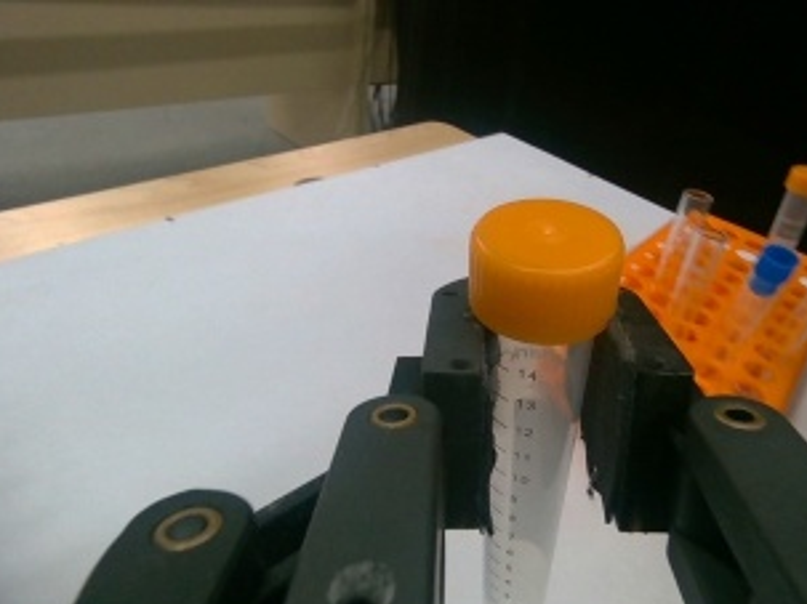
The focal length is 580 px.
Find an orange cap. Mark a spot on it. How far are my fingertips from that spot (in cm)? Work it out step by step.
Where the fingertips would meet: at (522, 329), depth ≈ 11.2 cm
Orange cap: at (547, 246), depth ≈ 8.4 cm
Ahead = object depth − fingertip depth = 8.4 − 11.2 = -2.8 cm
Right of the fingertips ≈ 0.1 cm
Down from the fingertips ≈ -1.3 cm
Distance = √(ahead² + right² + down²) = √((-2.8)² + 0.1² + (-1.3)²) = 3.1 cm
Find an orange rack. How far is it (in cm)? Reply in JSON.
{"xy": [752, 368], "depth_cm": 31.8}
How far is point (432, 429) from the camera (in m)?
0.069
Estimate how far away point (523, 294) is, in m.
0.081
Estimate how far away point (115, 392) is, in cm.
28.8
